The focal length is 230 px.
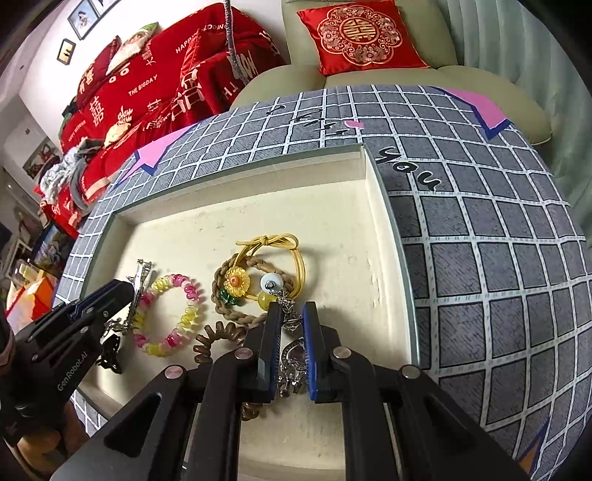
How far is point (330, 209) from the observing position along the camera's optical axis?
0.165m

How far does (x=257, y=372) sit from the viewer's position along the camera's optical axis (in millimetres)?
70

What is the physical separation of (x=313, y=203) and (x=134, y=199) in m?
0.278

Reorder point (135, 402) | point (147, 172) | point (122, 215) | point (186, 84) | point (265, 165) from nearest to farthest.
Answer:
1. point (135, 402)
2. point (265, 165)
3. point (122, 215)
4. point (147, 172)
5. point (186, 84)

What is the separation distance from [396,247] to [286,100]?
31.2 cm

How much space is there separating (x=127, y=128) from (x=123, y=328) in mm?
1692

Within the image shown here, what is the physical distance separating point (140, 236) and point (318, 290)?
8.29 inches

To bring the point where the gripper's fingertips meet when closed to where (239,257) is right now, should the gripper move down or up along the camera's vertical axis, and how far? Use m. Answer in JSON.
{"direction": "up", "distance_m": 0.033}

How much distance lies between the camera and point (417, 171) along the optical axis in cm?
16.4

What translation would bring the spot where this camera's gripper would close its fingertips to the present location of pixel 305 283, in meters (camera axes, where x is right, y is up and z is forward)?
(0.009, 0.017, 0.012)

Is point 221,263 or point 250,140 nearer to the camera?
point 221,263

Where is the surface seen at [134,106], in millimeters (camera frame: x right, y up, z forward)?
(-1117, 1057, 1090)

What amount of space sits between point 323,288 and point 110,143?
1812 mm

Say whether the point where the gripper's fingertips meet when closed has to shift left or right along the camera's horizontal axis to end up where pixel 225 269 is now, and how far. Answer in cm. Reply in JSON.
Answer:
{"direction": "left", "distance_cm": 4.6}

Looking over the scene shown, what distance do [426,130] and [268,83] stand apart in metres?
0.534

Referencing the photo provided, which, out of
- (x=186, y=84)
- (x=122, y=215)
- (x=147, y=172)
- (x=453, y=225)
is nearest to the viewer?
(x=453, y=225)

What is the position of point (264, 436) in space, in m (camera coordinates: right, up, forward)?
(-0.015, -0.106, 0.100)

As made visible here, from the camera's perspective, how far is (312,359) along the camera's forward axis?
2.90 inches

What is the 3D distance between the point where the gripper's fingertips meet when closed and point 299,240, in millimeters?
54

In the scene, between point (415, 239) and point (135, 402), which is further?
point (415, 239)

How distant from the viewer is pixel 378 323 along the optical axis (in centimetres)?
11.8

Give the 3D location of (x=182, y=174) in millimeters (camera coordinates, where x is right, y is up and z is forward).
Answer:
(-141, 103, 262)

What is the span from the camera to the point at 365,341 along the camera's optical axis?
11.5 cm

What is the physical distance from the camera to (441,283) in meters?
0.118

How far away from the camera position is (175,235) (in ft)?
0.654

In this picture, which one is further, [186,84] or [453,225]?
[186,84]

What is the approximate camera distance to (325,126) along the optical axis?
0.749 ft
